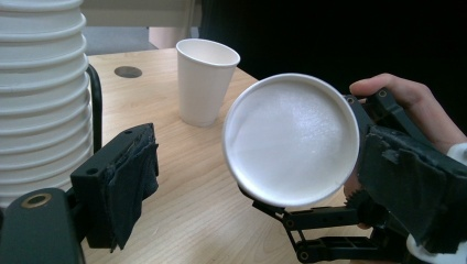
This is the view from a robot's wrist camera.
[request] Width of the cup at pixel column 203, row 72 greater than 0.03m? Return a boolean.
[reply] true
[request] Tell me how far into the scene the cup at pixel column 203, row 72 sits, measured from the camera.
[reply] About 305mm from the camera.
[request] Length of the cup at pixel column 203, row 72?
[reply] It measures roughly 128mm.
